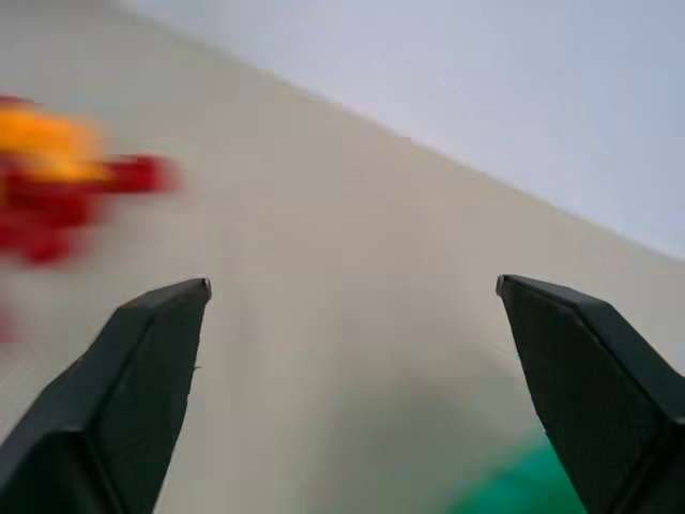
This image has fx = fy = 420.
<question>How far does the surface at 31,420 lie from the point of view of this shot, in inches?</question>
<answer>~2.2 in.</answer>
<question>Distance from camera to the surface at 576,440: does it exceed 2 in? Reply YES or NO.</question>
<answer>YES.</answer>
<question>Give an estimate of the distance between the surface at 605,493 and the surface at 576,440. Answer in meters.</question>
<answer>~0.008 m.</answer>
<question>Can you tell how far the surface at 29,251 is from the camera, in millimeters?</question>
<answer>~271 mm.</answer>
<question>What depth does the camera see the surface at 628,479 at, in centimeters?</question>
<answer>~6.2 cm.</answer>
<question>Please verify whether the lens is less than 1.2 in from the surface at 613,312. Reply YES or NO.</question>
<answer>NO.</answer>
